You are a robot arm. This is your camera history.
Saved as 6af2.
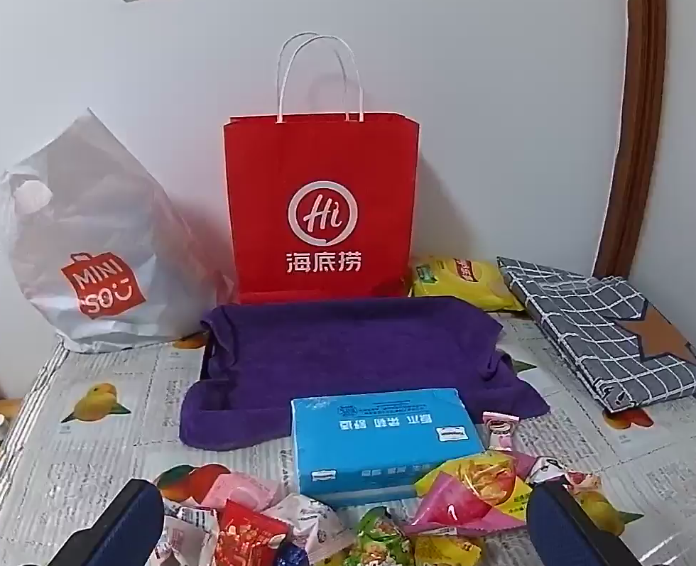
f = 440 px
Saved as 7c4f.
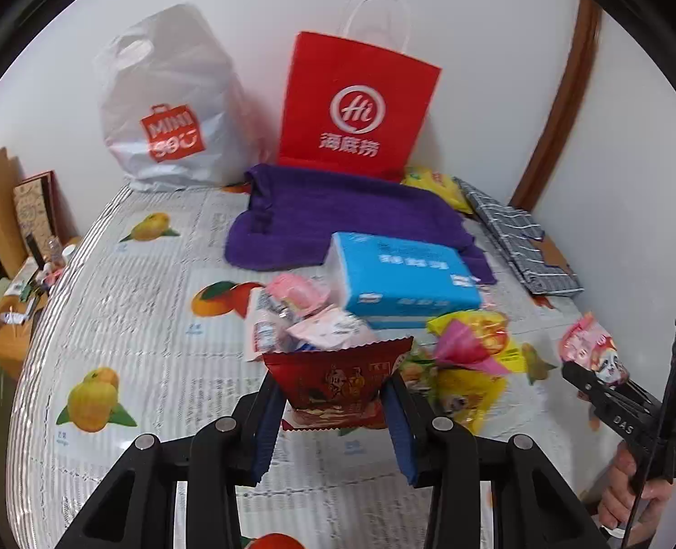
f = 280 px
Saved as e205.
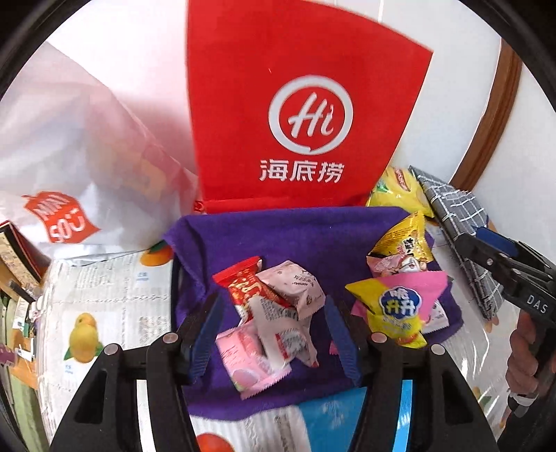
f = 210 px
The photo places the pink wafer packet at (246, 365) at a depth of 6 inches.
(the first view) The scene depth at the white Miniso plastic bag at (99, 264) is 18 inches.
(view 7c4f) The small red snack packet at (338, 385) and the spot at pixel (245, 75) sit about 21 inches from each other.
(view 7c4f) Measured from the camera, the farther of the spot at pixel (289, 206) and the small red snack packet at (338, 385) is the spot at pixel (289, 206).
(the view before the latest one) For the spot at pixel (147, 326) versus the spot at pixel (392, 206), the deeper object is the spot at pixel (392, 206).
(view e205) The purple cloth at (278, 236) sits 11 inches from the camera.
